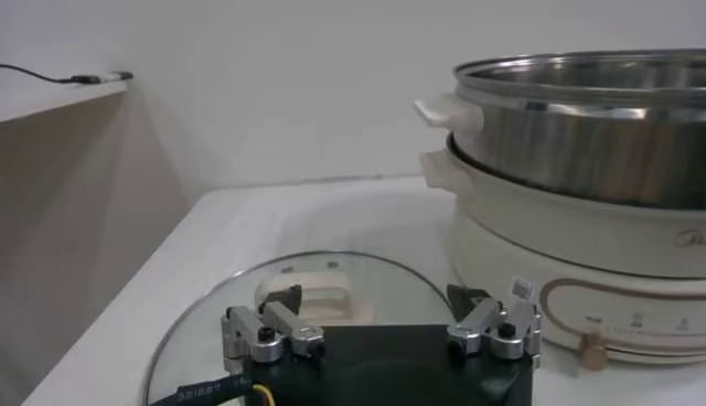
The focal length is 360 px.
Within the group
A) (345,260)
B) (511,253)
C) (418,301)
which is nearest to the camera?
(511,253)

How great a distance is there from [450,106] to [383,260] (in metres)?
0.207

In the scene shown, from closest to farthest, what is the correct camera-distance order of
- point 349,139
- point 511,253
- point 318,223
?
point 511,253, point 318,223, point 349,139

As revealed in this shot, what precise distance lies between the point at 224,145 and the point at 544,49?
0.580 metres

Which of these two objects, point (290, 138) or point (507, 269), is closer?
point (507, 269)

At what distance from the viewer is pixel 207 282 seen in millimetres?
433

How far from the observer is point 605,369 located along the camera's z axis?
0.295 meters

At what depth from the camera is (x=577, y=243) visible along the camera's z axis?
0.266m

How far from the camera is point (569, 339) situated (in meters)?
0.296

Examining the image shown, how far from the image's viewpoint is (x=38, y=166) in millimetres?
675

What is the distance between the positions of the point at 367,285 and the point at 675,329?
26.3 cm

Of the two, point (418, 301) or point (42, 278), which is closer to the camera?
point (418, 301)

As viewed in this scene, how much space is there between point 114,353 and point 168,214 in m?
0.428

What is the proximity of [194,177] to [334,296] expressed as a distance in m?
0.496

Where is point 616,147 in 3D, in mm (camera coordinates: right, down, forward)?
(162, -37, 223)

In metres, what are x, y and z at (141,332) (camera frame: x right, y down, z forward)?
(-0.217, 0.127, 0.363)

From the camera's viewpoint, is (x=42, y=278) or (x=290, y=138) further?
(x=42, y=278)

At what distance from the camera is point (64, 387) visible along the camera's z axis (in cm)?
31.0

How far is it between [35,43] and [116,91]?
0.160 m

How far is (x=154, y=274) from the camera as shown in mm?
454

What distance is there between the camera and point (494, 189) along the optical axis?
0.298 meters

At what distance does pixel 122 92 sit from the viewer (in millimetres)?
621

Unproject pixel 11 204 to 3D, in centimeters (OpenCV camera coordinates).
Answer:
(-67.9, -0.4, 70.7)
